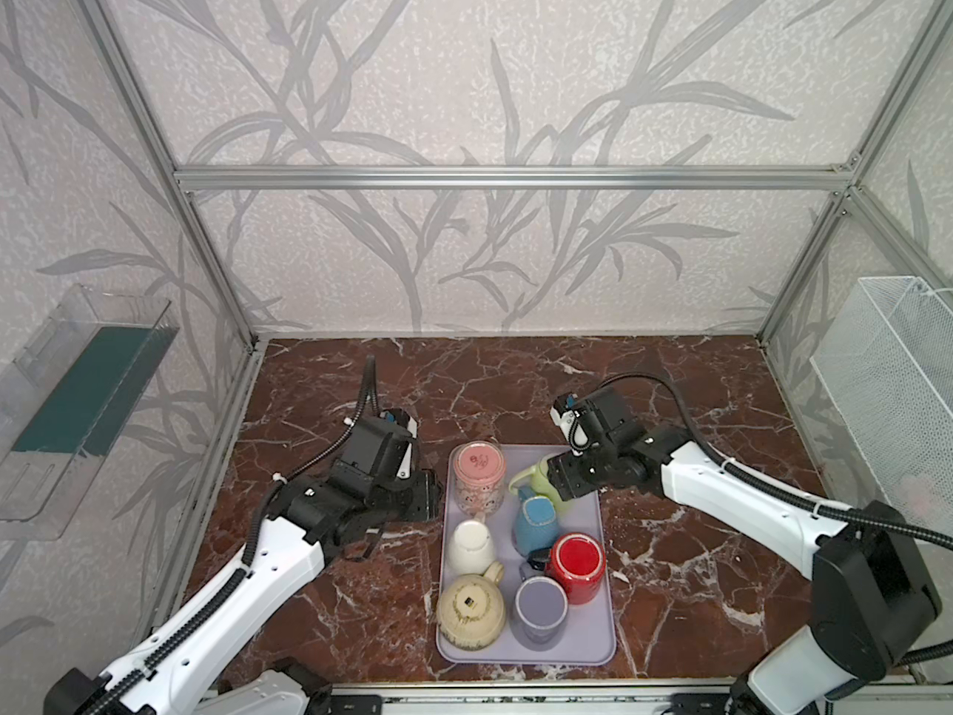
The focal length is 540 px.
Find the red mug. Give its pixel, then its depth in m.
(577, 562), 0.825 m
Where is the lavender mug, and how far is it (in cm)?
(541, 603), 77.9 cm
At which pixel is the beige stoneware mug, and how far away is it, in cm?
(471, 608), 77.3 cm
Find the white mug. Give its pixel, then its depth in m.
(471, 547), 0.815 m
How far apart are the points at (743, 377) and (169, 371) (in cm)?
114.7
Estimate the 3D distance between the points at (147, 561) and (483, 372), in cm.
70.1
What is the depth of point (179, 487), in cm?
101.6
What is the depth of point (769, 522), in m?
0.510
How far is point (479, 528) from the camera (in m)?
0.838
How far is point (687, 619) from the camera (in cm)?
85.1
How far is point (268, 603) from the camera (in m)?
0.482
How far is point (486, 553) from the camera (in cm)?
82.4
